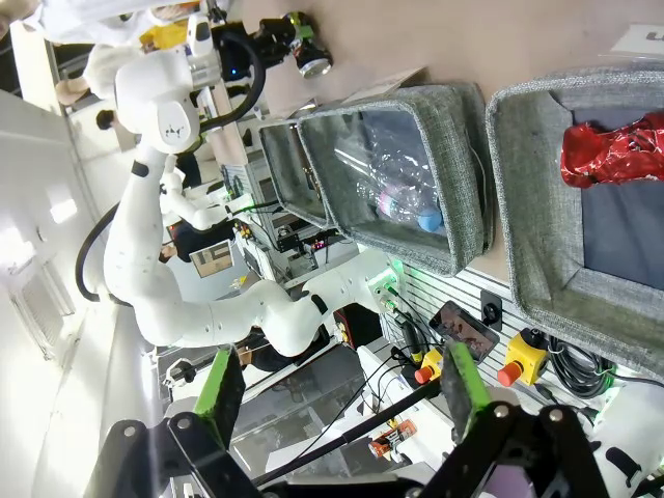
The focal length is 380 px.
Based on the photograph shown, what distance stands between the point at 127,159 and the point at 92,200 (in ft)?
2.757

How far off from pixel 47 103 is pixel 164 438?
5.934 m

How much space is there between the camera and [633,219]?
257 millimetres

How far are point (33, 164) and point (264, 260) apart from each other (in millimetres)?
3132

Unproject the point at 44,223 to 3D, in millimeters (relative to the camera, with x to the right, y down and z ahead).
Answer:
(-2882, -322, 2949)

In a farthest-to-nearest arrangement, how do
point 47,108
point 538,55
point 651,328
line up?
point 47,108
point 538,55
point 651,328

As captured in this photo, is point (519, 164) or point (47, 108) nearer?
point (519, 164)

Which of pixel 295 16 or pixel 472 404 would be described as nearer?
pixel 472 404

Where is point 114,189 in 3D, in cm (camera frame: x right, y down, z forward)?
(-338.6, -103.3, 508.6)

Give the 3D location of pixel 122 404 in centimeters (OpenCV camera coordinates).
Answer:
(-197.0, 139.3, 294.8)

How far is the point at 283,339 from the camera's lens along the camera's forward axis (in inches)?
36.46

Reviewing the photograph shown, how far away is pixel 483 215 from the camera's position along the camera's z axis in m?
0.419

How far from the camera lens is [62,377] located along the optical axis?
217.4cm

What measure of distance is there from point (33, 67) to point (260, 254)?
15.395ft

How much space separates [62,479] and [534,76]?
2.687 m

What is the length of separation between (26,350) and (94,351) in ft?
3.738

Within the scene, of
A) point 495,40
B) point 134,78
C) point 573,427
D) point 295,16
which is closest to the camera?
point 573,427

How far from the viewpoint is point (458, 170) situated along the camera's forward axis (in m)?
0.376

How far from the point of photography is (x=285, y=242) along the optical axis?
227.5 cm

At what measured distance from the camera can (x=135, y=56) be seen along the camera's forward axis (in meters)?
1.851

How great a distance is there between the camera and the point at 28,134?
122.81 inches

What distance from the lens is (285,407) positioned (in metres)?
4.404
